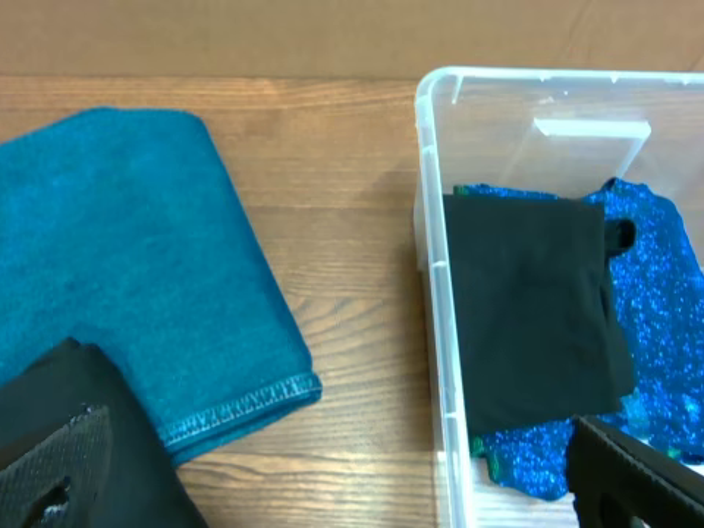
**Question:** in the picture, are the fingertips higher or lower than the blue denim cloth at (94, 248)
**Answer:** lower

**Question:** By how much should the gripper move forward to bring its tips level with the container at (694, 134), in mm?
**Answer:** 307mm

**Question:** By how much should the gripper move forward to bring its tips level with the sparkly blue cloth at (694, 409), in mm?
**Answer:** 177mm

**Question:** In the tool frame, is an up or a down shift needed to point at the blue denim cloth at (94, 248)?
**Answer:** down

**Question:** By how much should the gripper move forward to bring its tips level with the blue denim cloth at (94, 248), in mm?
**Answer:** 250mm

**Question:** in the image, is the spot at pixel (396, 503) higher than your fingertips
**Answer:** no

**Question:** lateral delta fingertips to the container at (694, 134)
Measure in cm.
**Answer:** 28.0cm to the right

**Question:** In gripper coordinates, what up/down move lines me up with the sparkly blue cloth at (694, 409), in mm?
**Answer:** 159mm down

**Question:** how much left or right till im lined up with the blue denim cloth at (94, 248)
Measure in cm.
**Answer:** 18.0cm to the left

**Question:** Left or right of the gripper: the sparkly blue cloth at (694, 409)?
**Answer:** right

